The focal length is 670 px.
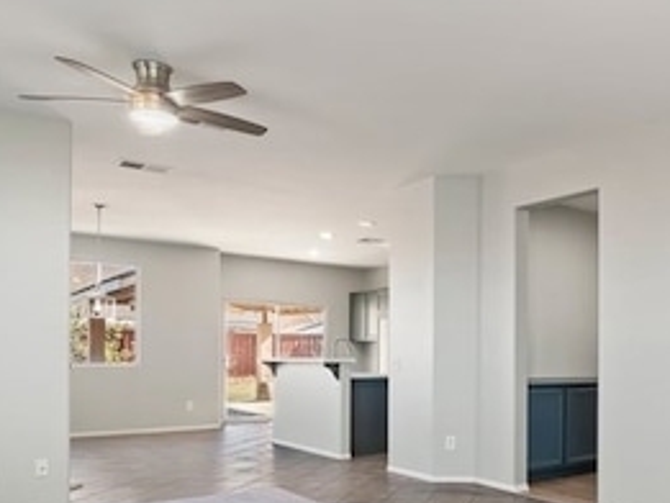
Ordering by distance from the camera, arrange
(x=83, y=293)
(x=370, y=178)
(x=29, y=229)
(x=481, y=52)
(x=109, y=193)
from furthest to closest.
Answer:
1. (x=83, y=293)
2. (x=109, y=193)
3. (x=370, y=178)
4. (x=29, y=229)
5. (x=481, y=52)

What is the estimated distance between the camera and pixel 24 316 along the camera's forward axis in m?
5.12

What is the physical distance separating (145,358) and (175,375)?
1.58 ft

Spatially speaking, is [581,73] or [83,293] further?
[83,293]

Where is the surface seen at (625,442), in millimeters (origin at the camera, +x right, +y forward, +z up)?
(1984, 4197, -1304)

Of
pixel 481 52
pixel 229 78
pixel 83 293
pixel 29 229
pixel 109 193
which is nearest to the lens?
pixel 481 52

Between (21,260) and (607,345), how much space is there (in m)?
3.96

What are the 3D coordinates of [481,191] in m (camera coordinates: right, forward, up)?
(1.31, 5.98, 0.53)

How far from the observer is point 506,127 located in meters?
4.70

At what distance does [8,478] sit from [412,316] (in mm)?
3197

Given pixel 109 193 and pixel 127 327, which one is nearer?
pixel 109 193

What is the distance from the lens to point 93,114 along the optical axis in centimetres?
520

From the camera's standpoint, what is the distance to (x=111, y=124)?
5.41 metres

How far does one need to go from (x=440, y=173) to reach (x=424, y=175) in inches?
7.0

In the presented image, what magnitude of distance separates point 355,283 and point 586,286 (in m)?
6.22

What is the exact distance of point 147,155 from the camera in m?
6.15

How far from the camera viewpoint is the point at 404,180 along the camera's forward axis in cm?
636

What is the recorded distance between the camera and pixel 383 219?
8078 millimetres

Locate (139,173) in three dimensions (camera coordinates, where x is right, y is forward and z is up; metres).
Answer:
(-1.58, 6.79, 0.61)

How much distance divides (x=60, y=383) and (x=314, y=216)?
12.2 ft

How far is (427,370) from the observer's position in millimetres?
5938

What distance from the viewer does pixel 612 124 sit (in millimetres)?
4461

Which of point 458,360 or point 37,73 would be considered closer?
point 37,73
